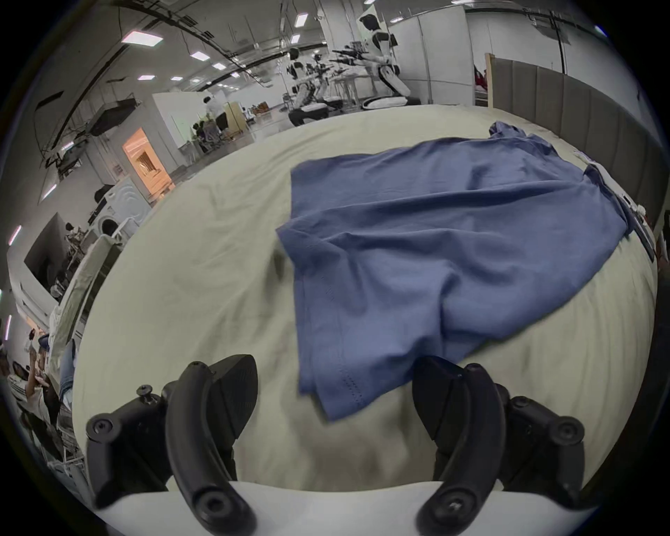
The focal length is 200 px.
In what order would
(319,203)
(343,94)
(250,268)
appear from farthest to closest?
1. (343,94)
2. (319,203)
3. (250,268)

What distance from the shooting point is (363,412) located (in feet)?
0.304

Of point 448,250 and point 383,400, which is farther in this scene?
point 448,250

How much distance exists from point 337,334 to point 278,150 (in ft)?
1.792

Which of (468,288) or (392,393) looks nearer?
(392,393)

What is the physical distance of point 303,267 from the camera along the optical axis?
165mm

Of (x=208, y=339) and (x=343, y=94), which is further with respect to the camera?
(x=343, y=94)

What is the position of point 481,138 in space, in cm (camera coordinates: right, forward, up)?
(34.6, 31.4, 31.0)

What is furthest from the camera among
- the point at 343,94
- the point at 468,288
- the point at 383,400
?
the point at 343,94

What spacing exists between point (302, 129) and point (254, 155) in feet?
0.771

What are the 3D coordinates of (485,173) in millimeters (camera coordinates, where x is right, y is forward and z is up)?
(208, 201, 132)

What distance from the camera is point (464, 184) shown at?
174 mm

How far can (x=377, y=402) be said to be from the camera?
0.095 meters

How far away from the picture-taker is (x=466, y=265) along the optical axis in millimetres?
123

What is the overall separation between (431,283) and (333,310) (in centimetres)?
6.8

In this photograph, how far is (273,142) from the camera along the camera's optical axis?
591 millimetres

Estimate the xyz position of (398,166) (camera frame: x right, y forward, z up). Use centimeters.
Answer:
(9.2, 25.2, 14.8)

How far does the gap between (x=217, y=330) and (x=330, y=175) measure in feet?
0.823

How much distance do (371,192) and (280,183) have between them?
0.173 meters

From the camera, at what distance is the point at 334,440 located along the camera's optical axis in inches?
3.44

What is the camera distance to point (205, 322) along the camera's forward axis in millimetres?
160

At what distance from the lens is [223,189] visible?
0.392 meters

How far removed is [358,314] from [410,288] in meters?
0.038
